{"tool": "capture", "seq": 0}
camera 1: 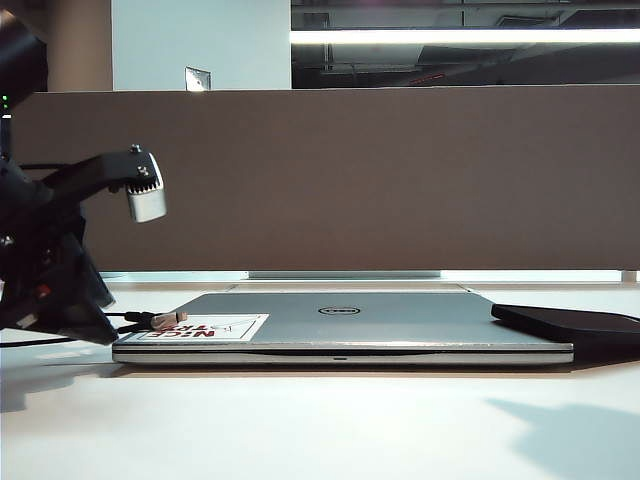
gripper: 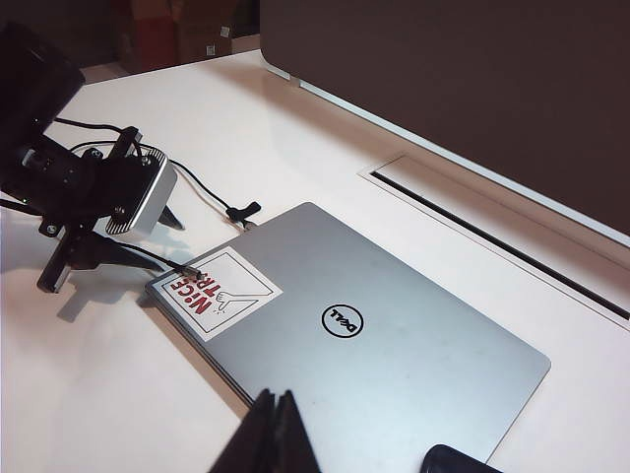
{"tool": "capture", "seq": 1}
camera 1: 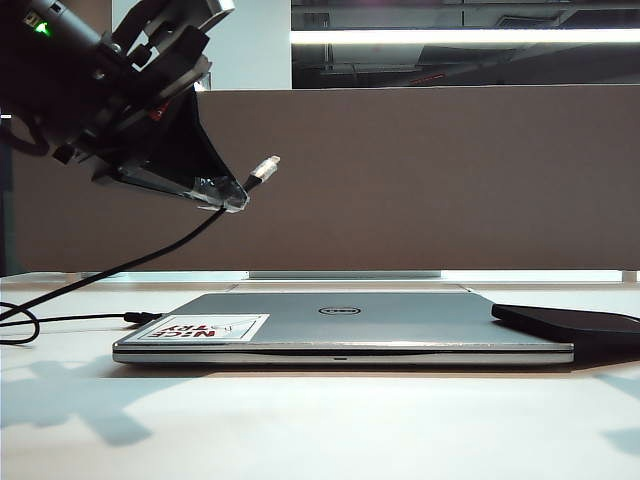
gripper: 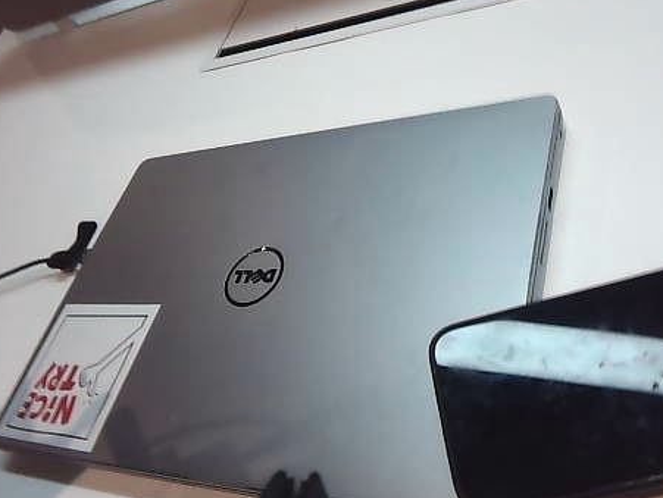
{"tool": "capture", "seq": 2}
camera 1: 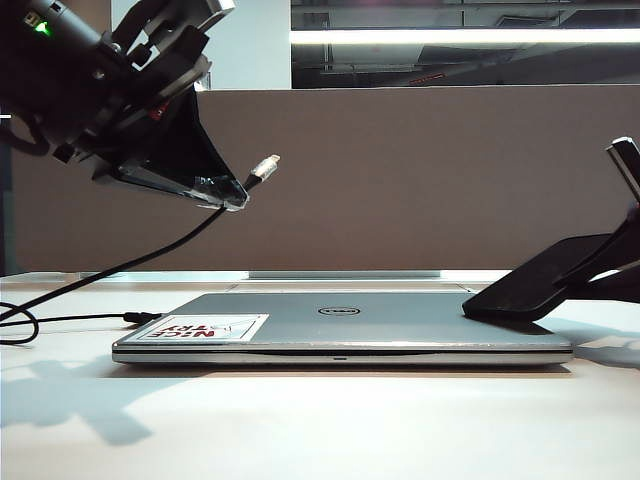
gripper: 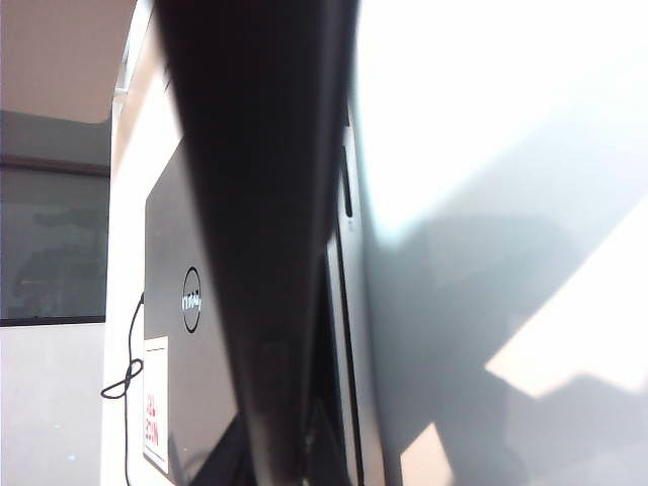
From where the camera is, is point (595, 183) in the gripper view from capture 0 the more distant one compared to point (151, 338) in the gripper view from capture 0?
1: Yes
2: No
1
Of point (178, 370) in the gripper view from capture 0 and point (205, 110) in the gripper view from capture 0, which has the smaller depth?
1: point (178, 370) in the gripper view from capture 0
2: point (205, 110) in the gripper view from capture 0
1
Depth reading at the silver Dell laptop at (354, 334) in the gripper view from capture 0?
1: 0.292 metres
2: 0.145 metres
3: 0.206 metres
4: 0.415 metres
4
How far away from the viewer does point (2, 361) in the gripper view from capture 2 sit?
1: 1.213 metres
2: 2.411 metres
2
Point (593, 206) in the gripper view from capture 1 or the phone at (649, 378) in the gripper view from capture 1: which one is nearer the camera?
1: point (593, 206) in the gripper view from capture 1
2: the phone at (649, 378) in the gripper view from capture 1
2
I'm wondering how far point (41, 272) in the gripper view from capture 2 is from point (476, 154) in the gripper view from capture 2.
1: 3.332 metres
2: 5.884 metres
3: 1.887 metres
1
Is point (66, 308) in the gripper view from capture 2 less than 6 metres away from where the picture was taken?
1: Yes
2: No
1
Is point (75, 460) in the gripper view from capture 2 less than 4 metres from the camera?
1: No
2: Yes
2
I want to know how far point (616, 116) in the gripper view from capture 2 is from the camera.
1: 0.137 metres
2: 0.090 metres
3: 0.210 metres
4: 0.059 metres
2
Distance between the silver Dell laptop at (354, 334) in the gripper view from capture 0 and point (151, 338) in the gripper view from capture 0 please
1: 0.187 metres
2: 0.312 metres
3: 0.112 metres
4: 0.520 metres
1
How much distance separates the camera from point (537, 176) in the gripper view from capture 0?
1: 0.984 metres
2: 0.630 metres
2
